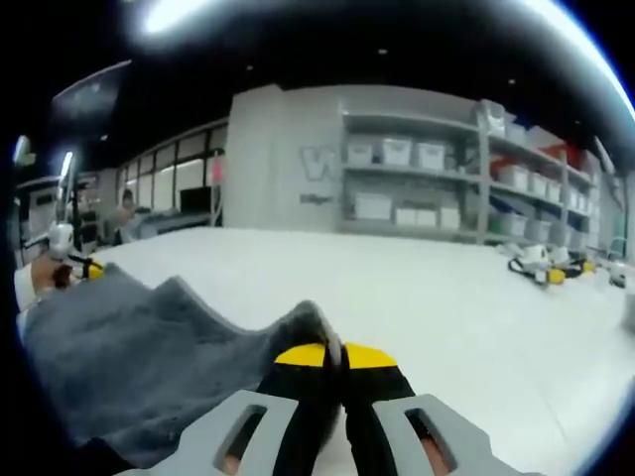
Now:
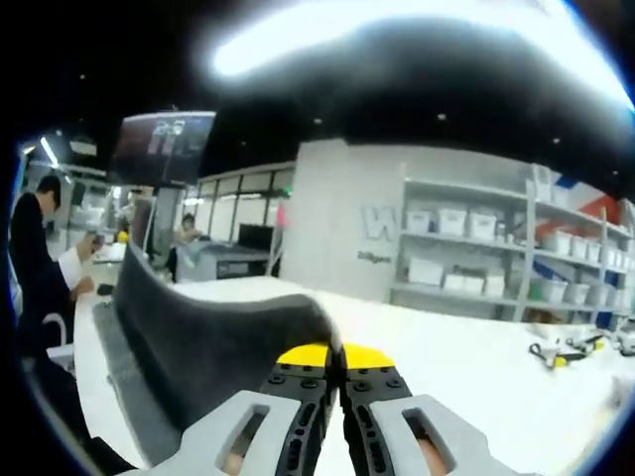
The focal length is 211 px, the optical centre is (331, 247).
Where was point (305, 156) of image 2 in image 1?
[238, 107]
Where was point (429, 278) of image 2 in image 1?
[378, 212]
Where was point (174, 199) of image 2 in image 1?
[115, 184]
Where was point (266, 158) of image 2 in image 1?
[199, 118]
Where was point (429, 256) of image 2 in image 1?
[375, 191]
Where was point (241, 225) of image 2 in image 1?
[181, 192]
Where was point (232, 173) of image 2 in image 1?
[167, 141]
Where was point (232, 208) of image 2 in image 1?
[172, 177]
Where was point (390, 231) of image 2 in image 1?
[332, 170]
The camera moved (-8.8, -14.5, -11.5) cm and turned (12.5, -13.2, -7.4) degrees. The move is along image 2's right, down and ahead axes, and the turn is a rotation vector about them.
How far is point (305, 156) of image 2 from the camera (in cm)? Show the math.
In image 1: (238, 107)
Lens distortion: too large to triangulate
Depth by eye: about 307.1 cm
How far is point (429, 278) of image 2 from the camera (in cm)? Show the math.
In image 1: (378, 212)
Lens distortion: too large to triangulate
Depth by eye: about 214.2 cm
